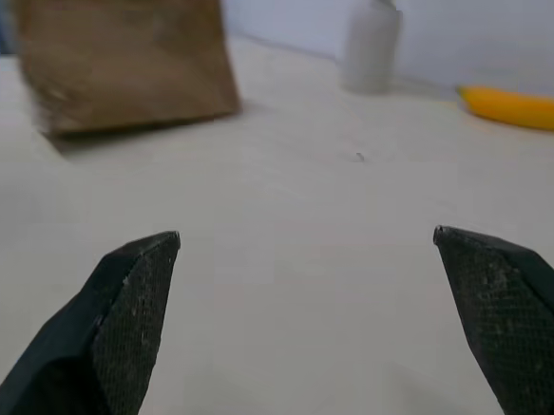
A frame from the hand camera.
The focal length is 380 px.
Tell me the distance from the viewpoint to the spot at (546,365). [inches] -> 2.5
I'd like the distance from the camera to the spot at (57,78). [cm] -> 33.6
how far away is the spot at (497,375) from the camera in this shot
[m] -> 0.075
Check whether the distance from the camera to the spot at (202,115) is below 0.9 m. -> yes
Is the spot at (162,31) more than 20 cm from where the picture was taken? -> yes
